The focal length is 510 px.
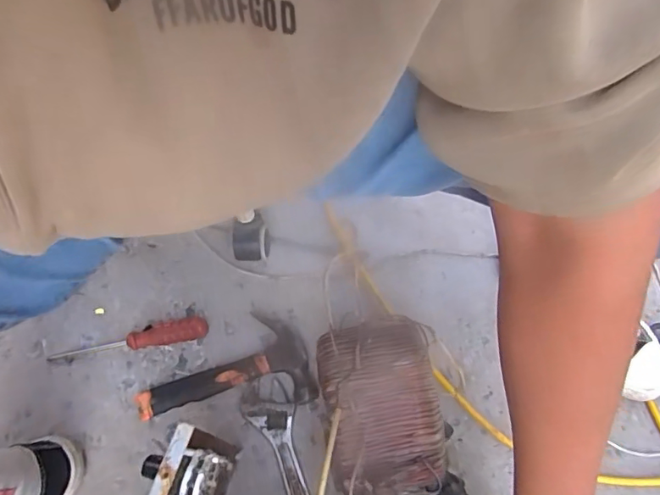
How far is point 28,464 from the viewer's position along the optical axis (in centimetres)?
53.0

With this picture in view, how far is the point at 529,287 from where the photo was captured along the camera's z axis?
10.20 inches

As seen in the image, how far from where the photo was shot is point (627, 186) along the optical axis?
215 mm

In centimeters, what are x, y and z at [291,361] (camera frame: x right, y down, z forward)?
(-4.5, 13.8, 61.5)

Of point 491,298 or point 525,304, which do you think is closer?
point 525,304

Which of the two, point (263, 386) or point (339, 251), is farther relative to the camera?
point (339, 251)

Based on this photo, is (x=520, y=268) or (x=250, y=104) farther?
(x=520, y=268)

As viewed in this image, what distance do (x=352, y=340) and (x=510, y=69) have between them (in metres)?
0.347

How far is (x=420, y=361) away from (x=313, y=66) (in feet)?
1.132

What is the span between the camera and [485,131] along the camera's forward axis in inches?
8.24

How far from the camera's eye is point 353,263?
70.7 cm

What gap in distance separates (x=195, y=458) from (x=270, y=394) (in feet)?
0.680

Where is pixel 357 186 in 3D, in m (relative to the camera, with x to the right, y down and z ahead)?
(0.024, -0.049, 0.420)

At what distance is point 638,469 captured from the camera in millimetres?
564

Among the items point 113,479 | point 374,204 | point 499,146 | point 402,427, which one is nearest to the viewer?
point 499,146

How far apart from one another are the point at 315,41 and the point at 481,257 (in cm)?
56.1

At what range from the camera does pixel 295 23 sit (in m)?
0.185

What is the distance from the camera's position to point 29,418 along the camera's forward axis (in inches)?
24.32

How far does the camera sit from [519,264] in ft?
0.872

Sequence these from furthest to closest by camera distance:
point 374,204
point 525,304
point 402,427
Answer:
point 374,204
point 402,427
point 525,304

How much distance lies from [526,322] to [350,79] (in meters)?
0.161

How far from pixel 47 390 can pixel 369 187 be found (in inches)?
18.92

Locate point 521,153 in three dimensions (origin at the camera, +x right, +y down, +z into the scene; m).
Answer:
(0.079, -0.039, 0.204)
